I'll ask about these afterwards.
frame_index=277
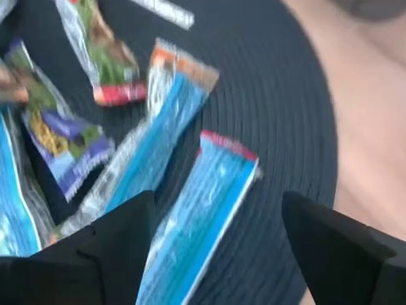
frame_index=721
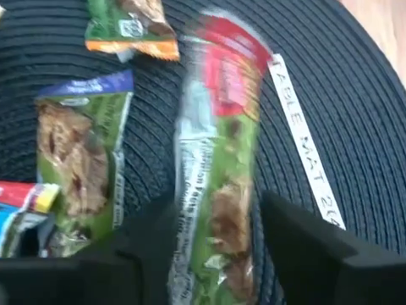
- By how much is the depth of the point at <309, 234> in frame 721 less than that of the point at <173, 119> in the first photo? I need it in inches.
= 3.7
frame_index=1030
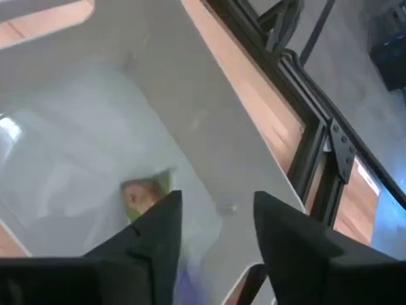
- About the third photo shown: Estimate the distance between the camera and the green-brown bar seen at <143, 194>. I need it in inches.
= 8.1
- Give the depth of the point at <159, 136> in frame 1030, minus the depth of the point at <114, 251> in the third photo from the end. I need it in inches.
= 6.2
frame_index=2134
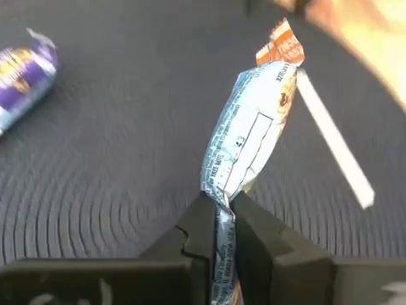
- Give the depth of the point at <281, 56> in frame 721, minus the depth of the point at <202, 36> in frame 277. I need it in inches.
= -2.0
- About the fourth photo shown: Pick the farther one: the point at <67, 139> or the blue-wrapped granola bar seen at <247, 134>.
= point at <67, 139>
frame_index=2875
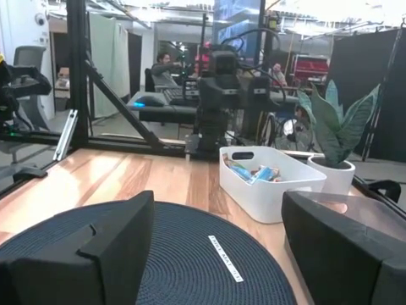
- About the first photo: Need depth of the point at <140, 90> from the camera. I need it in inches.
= 7.0
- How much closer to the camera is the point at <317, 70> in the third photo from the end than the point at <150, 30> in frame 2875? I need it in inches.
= 89.0
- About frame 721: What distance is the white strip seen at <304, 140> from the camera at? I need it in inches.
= 5.4
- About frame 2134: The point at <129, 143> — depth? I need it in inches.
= 6.4
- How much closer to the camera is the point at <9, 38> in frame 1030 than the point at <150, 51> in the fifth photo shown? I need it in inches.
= 169.5
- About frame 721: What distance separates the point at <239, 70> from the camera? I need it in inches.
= 4.3
